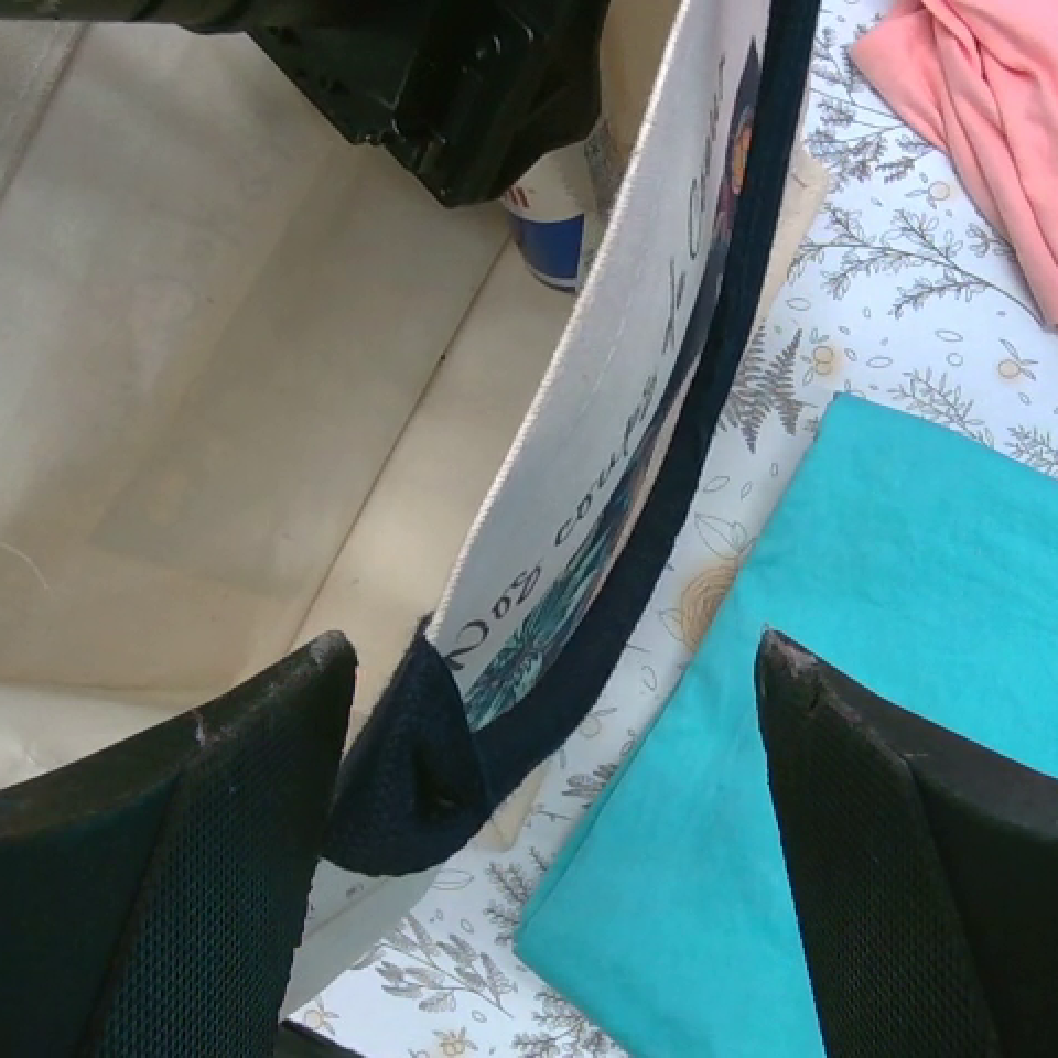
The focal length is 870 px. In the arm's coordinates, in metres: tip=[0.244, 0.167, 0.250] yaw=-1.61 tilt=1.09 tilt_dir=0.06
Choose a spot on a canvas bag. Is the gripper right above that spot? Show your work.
Canvas bag: at (197, 303)
Going straight down, the gripper lands at: (659, 692)
Offset right in the image ≈ -0.125 m
Offset up in the image ≈ 0.112 m
Image right, in the arm's axes = (cos(yaw), sin(yaw)) = (cos(-1.61), sin(-1.61)) = (-0.039, -0.999)
Image up, in the arm's axes = (-sin(yaw), cos(yaw)) = (0.999, -0.039)
Move = offset right × image right + offset up × image up = -0.125 × (-0.039, -0.999) + 0.112 × (0.999, -0.039) = (0.117, 0.121) m
Goal = tip + move = (0.244, 0.167) + (0.117, 0.121) = (0.361, 0.288) m
Distance to move = √(0.117² + 0.121²) = 0.168 m
Lined up (within 0.02 m)? 0.168 ≥ 0.02, so no
